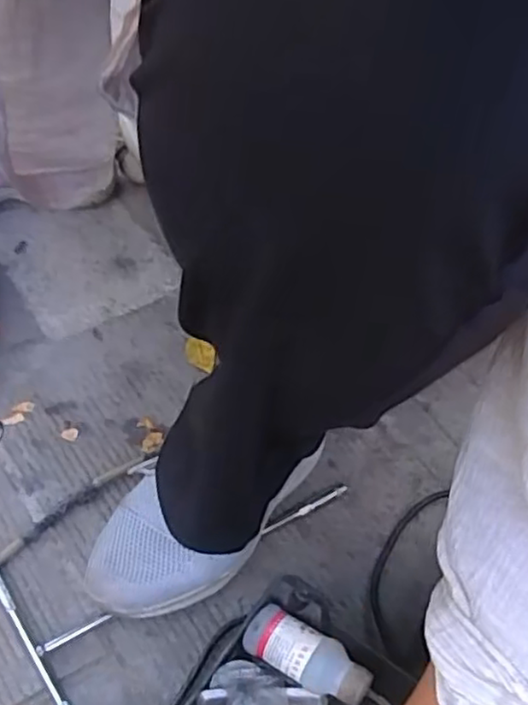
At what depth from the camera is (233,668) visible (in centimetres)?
42.8

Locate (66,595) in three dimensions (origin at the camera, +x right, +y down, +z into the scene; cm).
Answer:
(-14.7, 18.2, 47.3)

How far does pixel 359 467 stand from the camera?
614 millimetres

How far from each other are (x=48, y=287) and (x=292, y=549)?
339mm

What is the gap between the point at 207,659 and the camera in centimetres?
45.9

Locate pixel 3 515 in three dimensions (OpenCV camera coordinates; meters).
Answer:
(-0.204, 0.127, 0.502)

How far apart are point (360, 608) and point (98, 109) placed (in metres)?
0.404

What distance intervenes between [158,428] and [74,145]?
22.9 cm

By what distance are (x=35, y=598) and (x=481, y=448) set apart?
1.102 feet

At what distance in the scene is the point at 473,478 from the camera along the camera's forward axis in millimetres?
302

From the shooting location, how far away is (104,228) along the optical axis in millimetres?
710

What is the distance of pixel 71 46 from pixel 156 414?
0.902ft

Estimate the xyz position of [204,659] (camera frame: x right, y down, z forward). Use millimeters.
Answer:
(-41, 220, 459)

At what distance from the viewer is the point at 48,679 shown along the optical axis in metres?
0.426

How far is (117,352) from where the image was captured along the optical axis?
625mm

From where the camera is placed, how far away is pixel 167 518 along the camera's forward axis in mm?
471

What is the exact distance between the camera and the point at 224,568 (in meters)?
0.476
